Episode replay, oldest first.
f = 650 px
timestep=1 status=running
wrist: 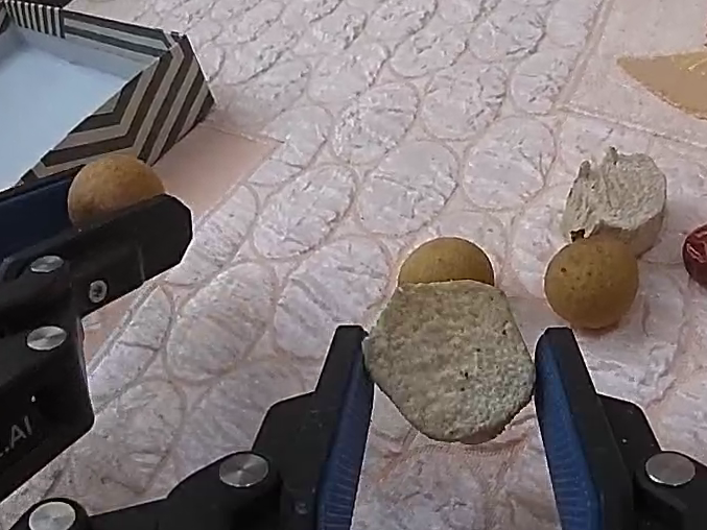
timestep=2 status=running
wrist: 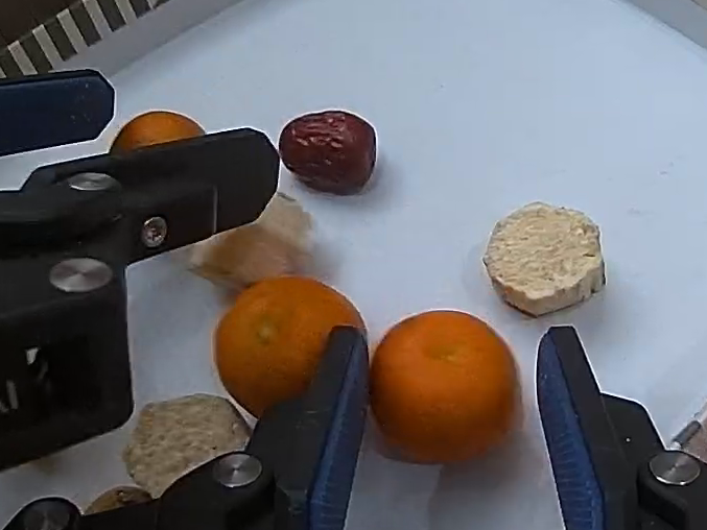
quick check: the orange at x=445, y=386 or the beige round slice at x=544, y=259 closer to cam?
The orange is the nearer one.
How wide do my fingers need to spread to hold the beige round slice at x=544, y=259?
Around 2.7 cm across.
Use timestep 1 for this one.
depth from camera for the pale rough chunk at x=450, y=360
Around 11.0 cm.
